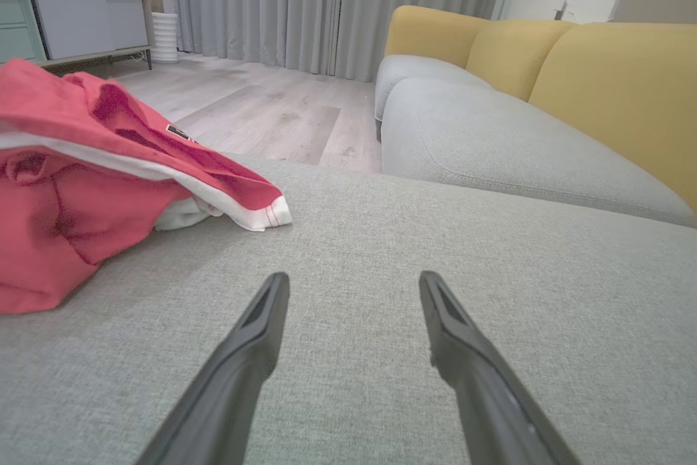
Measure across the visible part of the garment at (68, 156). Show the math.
Physical size ~ 12.8 cm
Edge pixels: (36, 65), (104, 259)
Size in the image = sqrt((104 - 36)**2 + (259 - 65)**2) = 206 px
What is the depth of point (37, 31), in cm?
146.7
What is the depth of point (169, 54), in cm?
264.5
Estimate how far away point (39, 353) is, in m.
0.153
